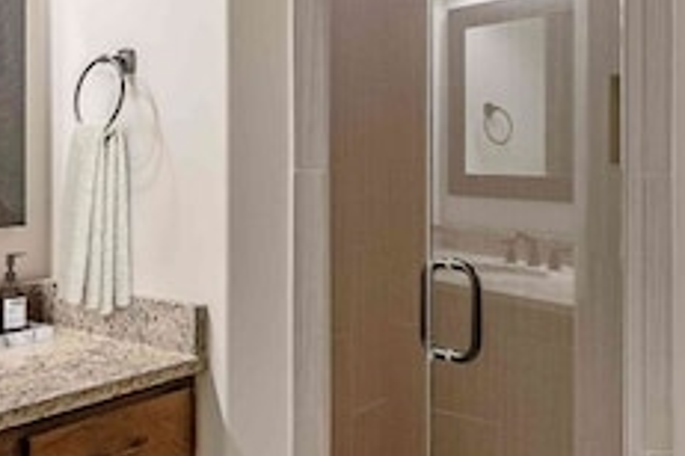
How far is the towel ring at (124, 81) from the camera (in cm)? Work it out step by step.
Edge pixels: (133, 48), (105, 127)
Actual size ≈ 19.1 cm
Size in the image = √((133 - 105)² + (127 - 48)²) = 84 px
Focal length ≈ 810 px
Distance from the camera = focal length × actual size / size in the image = 810 × 19.1 / 84 = 184.2 cm
